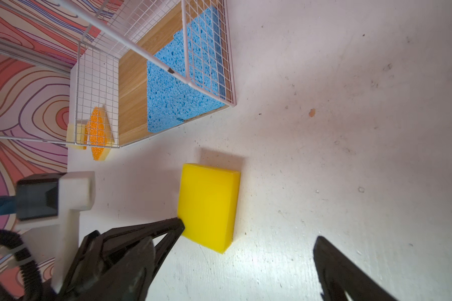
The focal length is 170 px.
To be level with the yellow sponge at (x=210, y=185), the gripper must still advance 10cm.
The TCP must translate sideways to align with the yellow sponge at (x=210, y=185), by 2cm to the left.
